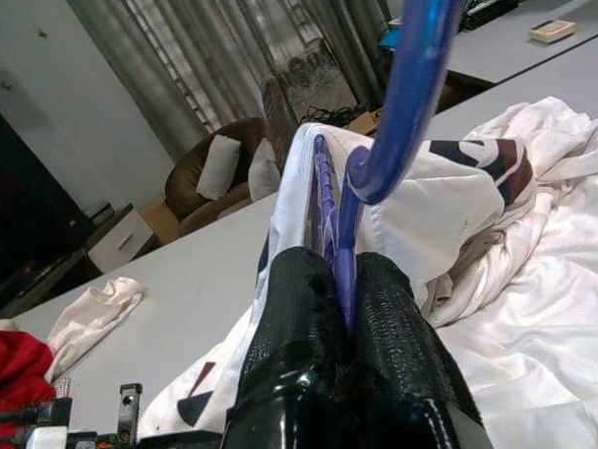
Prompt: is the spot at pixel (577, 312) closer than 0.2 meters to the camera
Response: Nope.

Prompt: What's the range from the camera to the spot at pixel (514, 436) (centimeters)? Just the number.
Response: 21.0

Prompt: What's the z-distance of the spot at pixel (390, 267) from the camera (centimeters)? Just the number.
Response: 7.9

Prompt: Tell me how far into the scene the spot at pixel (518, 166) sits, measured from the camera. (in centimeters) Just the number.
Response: 31.3

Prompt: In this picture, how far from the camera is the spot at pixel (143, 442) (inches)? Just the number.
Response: 9.6

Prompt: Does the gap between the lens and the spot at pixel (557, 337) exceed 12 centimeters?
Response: Yep.

